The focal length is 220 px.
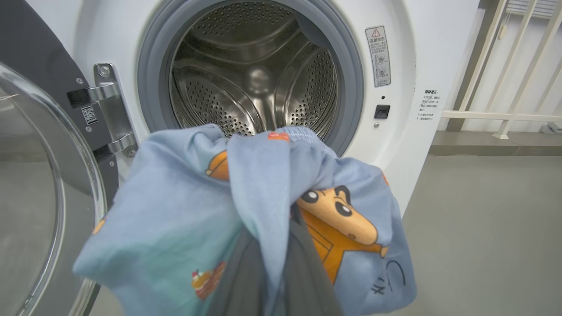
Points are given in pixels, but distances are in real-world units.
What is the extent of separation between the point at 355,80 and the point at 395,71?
0.191ft

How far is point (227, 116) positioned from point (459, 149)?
133.6cm

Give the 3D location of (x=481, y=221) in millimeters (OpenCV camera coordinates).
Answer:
(734, 248, 761)

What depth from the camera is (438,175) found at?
1037 millimetres

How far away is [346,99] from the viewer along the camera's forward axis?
322 mm

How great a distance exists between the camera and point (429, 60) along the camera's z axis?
11.36 inches

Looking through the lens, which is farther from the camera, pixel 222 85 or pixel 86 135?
pixel 222 85

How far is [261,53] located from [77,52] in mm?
401

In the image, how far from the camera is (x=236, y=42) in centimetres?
55.6

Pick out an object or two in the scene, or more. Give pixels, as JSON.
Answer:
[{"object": "clothes", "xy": [185, 210]}, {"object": "washing machine door", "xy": [34, 184]}]

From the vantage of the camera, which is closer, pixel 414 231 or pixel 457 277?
pixel 457 277

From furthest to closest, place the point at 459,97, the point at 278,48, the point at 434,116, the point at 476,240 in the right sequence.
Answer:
the point at 459,97 → the point at 476,240 → the point at 278,48 → the point at 434,116

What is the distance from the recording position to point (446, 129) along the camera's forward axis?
1401mm

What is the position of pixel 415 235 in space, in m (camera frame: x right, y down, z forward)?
(0.442, 0.269, 0.703)

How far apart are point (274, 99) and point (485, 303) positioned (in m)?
0.76

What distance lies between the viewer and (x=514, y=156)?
4.030ft

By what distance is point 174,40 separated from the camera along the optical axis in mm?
272

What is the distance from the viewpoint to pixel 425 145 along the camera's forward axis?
1.155 ft
